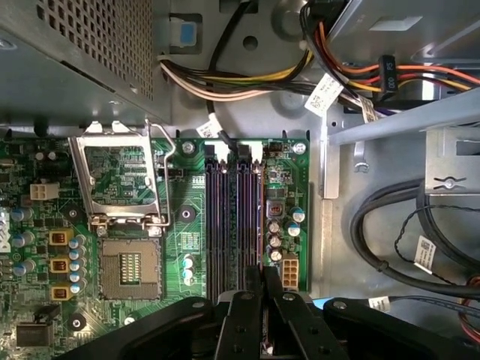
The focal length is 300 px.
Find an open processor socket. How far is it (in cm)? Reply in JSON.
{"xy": [129, 268], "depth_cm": 19.6}
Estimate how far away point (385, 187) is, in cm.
20.4
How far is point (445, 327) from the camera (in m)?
0.209
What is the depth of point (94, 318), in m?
0.199
